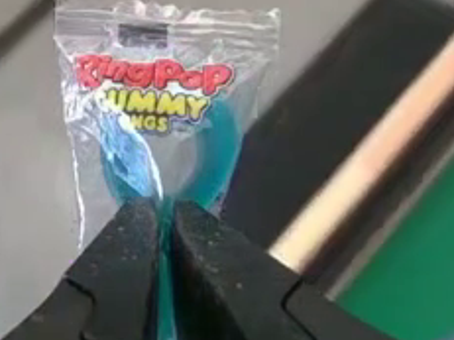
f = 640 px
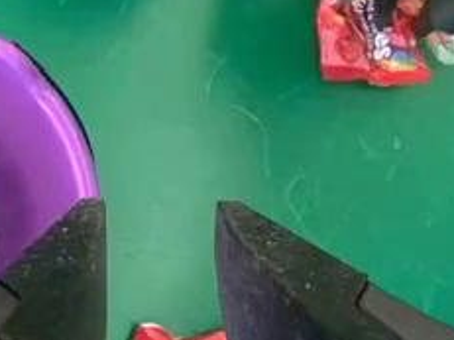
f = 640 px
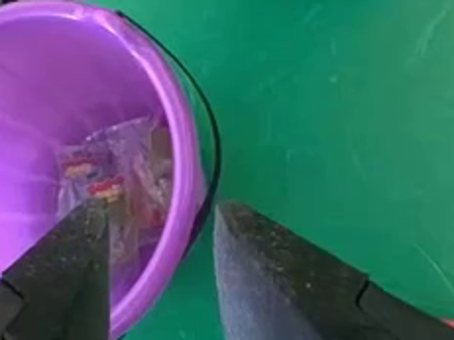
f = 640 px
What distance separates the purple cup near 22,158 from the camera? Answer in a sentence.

The distance between the lens and the purple cup near 22,158 is 0.387 m.

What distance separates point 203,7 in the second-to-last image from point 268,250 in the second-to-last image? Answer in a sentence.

The distance from point 203,7 in the second-to-last image to point 268,250 in the second-to-last image is 0.358 m.

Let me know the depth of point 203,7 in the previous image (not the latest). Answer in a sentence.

Point 203,7 in the previous image (not the latest) is at a depth of 0.425 m.

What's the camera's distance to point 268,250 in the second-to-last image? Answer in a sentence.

Measured from the camera, point 268,250 in the second-to-last image is 0.088 m away.

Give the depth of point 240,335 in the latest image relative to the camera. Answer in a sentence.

The distance from the camera to point 240,335 in the latest image comes out to 0.096 m.

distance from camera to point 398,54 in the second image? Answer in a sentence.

The image puts point 398,54 in the second image at a depth of 0.450 m.

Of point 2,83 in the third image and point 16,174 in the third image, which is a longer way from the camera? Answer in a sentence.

Of the pair point 2,83 in the third image and point 16,174 in the third image, the one farther out is point 16,174 in the third image.

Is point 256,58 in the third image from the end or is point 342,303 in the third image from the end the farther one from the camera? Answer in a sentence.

Seen from the camera, of point 256,58 in the third image from the end and point 342,303 in the third image from the end the further one is point 342,303 in the third image from the end.

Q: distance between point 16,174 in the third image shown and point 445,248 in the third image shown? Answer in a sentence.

A straight line from point 16,174 in the third image shown to point 445,248 in the third image shown would be 0.247 m long.

